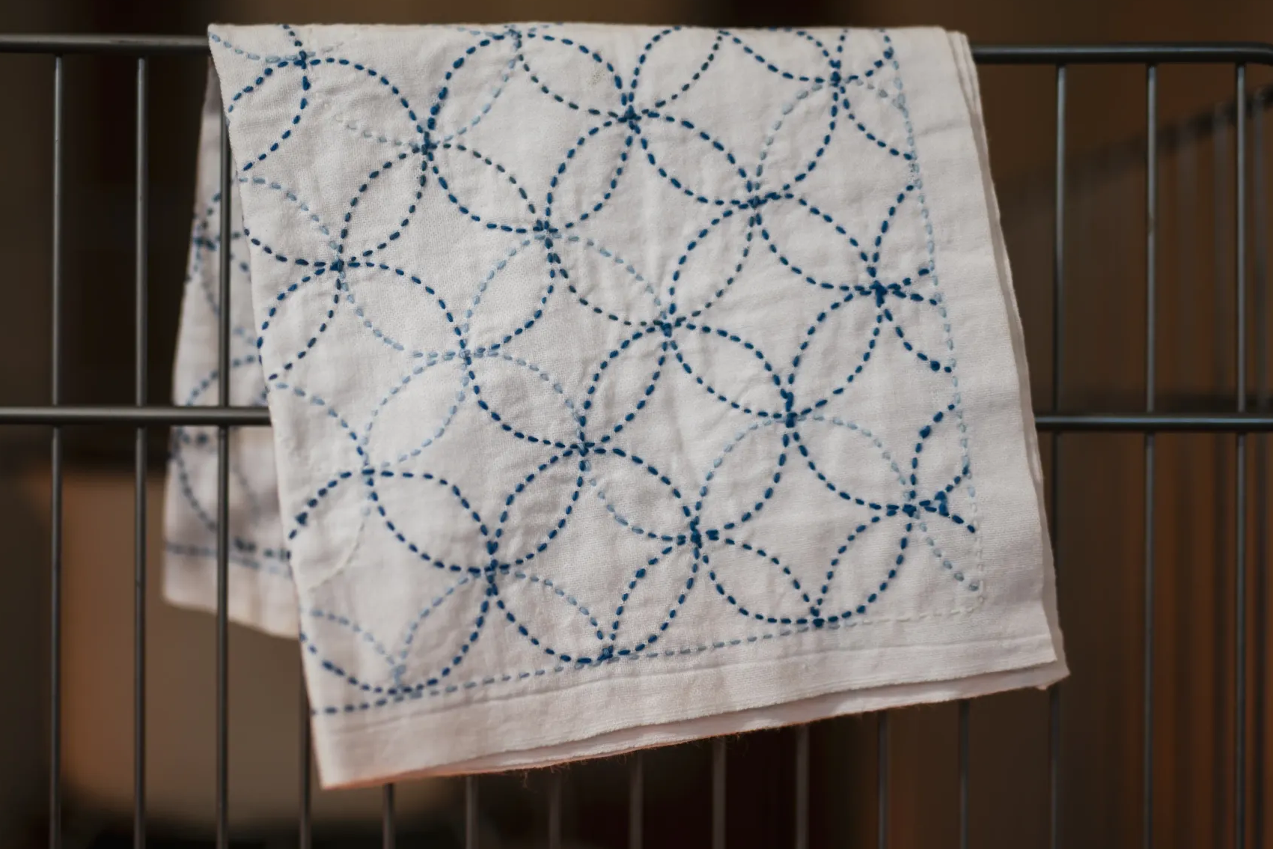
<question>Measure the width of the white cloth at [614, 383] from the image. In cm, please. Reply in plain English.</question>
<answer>Something like 24.0cm.</answer>
